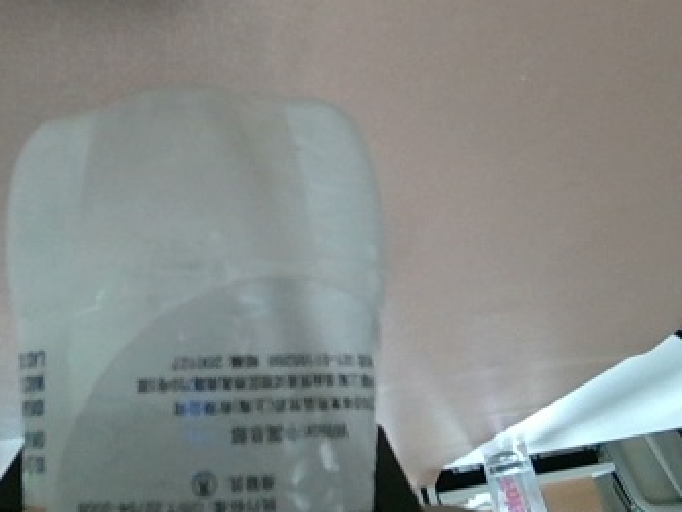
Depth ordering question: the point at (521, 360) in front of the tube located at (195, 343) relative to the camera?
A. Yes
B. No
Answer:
B.
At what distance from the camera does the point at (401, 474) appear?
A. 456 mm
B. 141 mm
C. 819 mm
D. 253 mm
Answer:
B.
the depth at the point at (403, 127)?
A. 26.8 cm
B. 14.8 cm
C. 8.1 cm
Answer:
A.
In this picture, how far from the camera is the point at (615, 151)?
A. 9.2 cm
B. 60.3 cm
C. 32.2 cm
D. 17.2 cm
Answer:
C.
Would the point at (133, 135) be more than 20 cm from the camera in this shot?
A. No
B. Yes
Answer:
A.
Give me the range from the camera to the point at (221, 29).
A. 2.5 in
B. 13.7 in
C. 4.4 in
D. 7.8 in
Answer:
D.
